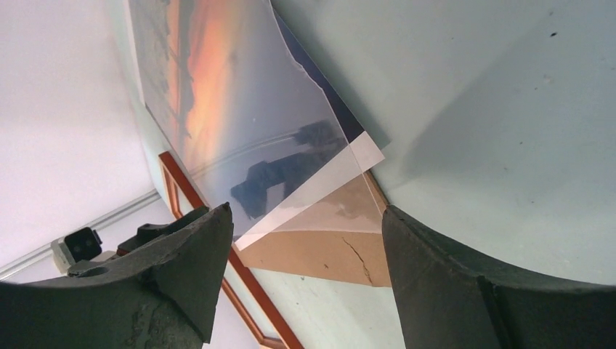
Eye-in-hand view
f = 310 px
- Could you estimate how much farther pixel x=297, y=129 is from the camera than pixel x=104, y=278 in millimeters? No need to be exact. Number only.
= 142
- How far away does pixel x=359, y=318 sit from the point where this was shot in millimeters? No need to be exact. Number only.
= 281
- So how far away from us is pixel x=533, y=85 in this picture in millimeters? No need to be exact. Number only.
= 96
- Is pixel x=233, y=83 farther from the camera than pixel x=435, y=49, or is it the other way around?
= pixel x=233, y=83
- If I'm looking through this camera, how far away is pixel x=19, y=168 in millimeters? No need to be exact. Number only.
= 584
